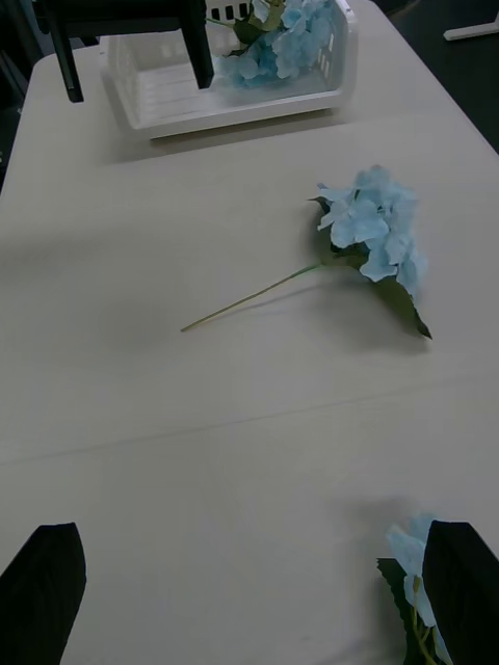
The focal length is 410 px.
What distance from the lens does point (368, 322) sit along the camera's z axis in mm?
441

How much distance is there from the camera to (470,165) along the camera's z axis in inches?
22.04

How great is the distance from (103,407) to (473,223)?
1.594 feet

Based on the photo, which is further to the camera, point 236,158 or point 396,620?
point 236,158

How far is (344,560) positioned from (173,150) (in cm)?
60.4

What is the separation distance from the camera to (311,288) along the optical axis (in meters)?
0.473

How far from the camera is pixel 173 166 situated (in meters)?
0.623

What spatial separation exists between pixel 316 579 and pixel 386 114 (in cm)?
65.1

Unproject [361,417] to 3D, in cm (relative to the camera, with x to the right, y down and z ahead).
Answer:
(11.1, 7.9, 38.6)

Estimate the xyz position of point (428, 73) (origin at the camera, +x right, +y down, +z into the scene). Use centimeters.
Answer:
(31.6, -44.7, 69.1)

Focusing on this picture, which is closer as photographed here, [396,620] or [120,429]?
[396,620]

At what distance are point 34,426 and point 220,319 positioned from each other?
0.223 meters

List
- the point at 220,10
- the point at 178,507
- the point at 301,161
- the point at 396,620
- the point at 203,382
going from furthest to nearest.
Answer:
the point at 220,10, the point at 301,161, the point at 203,382, the point at 178,507, the point at 396,620

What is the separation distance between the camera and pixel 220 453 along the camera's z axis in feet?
1.249

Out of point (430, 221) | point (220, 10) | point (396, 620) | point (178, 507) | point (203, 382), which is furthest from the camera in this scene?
point (220, 10)

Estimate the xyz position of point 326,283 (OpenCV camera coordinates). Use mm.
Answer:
(96, -59, 475)

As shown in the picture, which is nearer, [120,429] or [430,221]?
[120,429]

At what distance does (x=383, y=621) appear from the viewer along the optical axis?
302 millimetres

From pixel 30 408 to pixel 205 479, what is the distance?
0.203m

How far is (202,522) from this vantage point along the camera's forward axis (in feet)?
1.151

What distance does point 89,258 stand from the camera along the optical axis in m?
0.535

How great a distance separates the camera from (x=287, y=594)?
12.46 inches

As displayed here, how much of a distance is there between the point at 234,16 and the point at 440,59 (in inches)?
77.56
